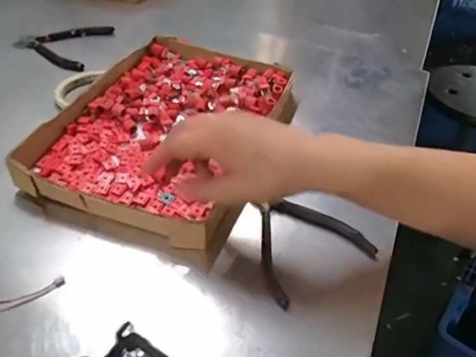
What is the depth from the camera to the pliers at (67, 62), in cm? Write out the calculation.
Edge pixels: (12, 44), (113, 34)
Actual span across the view ≈ 16.2 cm
Span in pixels = sqrt((113 - 12)^2 + (44 - 34)^2) = 101 px
Focal length ≈ 440 px
Depth = focal length * actual span / span in pixels = 440 * 16.2 / 101 = 70.6 cm
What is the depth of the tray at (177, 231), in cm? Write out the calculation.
Edge pixels: (6, 156), (231, 232)
Actual span across the view ≈ 29.5 cm
Span in pixels = sqrt((231 - 6)^2 + (232 - 156)^2) = 237 px
Depth = focal length * actual span / span in pixels = 440 * 29.5 / 237 = 54.8 cm
